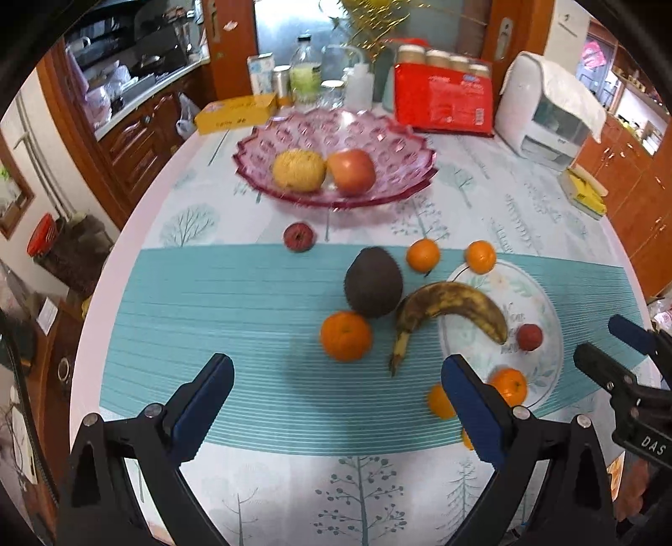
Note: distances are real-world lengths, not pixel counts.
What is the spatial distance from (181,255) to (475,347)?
37.4cm

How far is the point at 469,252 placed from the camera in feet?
0.924

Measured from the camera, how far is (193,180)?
1.245 ft

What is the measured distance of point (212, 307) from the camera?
10.36 inches

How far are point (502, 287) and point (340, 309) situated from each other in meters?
0.214

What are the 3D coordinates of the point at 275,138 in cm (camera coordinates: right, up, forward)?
(-9.4, 23.6, 36.0)

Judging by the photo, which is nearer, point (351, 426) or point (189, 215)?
point (351, 426)

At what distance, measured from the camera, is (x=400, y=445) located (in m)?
0.198

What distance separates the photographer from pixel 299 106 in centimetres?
49.5

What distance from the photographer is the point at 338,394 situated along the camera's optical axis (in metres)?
0.223

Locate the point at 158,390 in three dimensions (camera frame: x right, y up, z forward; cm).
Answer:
(-18.7, -11.2, 21.1)

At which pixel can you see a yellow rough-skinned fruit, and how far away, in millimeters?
(299, 169), 294 millimeters

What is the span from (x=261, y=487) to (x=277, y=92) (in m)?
0.732

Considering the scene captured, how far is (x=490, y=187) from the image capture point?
391 mm

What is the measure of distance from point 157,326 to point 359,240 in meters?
0.266

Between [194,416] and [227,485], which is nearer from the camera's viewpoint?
[194,416]

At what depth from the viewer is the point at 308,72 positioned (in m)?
0.432

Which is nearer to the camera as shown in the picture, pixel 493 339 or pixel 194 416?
pixel 194 416

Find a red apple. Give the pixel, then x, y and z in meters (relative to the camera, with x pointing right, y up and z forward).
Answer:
(351, 169), at (0.022, 0.143, 0.299)
